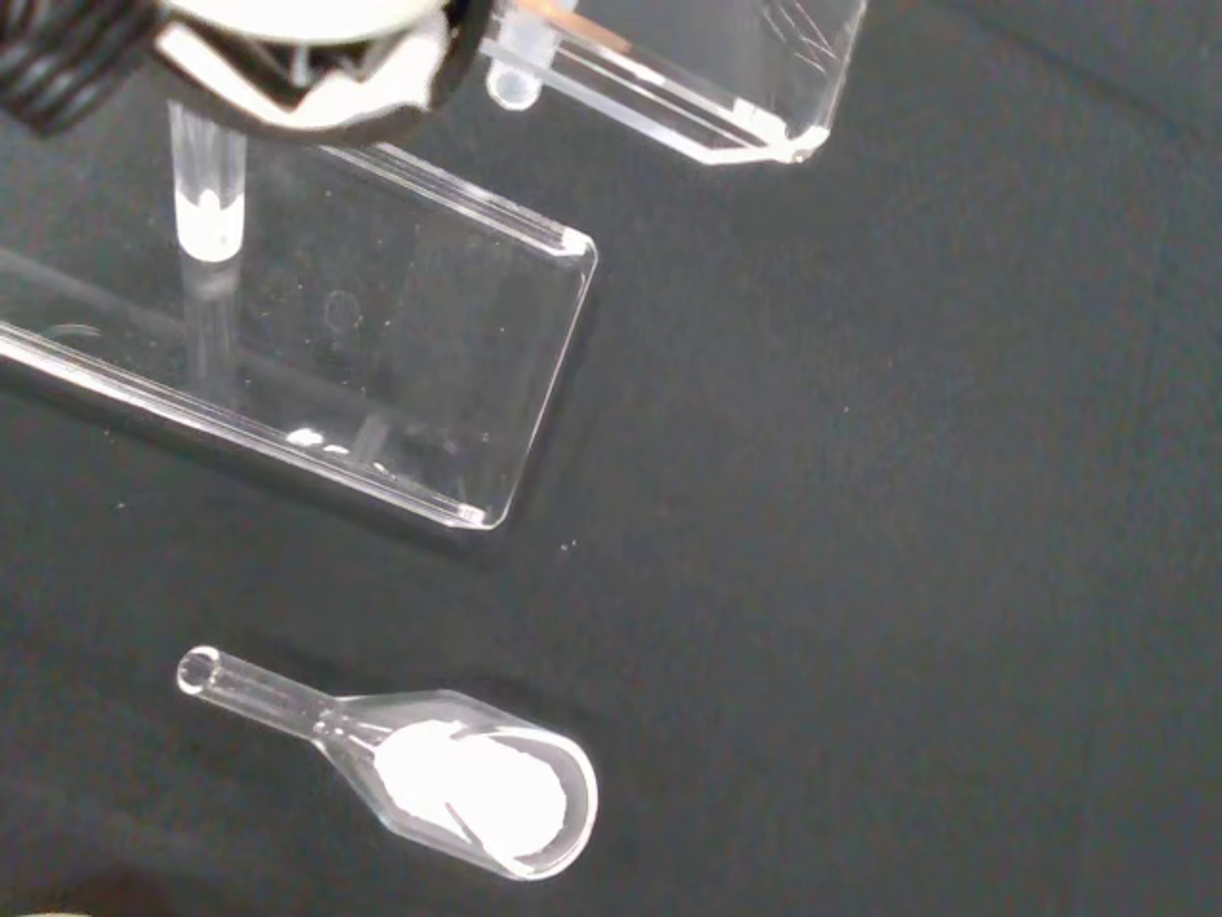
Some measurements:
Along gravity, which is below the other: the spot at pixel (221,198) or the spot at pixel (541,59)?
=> The spot at pixel (221,198).
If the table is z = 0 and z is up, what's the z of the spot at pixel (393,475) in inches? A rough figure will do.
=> About 0 inches.
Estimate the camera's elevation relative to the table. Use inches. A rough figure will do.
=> About 12 inches.
